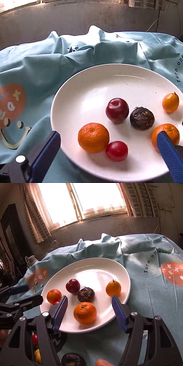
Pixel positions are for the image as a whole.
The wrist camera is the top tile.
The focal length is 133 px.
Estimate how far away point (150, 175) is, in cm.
14.1
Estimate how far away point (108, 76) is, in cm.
30.1
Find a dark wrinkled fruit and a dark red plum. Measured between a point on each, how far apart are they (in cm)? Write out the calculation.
Dark wrinkled fruit: pixel (142, 118), depth: about 21.1 cm
Dark red plum: pixel (117, 110), depth: about 20.7 cm
Difference across the image: about 4.4 cm
Depth difference = 21.1 - 20.7 = 0.4 cm
Distance = sqrt(difference across the image^2 + depth difference^2) = sqrt(4.4^2 + 0.4^2) = 4.4 cm
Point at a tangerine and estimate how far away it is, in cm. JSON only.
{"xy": [93, 137], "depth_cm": 17.0}
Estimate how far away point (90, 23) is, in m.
0.877
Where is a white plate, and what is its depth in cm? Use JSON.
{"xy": [86, 88], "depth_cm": 27.5}
